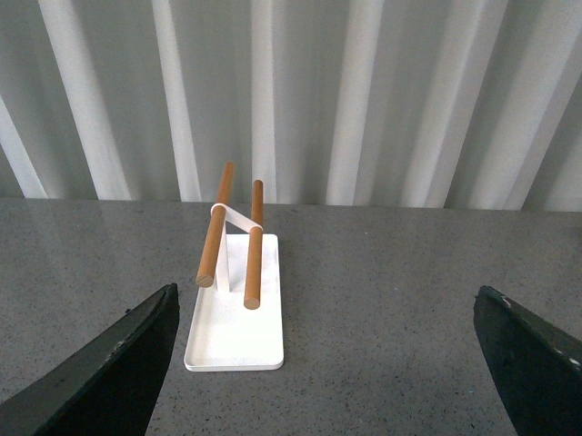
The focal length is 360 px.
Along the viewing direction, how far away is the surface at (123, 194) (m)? The surface at (123, 194) sits about 0.698 m away.
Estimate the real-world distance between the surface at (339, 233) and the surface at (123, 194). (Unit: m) It's about 0.420 m.
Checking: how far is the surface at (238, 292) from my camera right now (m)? Maybe 0.491 m.
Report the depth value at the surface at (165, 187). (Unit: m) The camera is 0.737 m from the surface at (165, 187).
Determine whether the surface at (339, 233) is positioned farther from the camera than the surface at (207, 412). Yep
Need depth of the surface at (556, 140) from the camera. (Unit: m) Roughly 0.688 m.
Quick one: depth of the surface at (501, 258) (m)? Close to 0.586 m.
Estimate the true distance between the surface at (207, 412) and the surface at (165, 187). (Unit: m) About 0.497 m, straight-line.
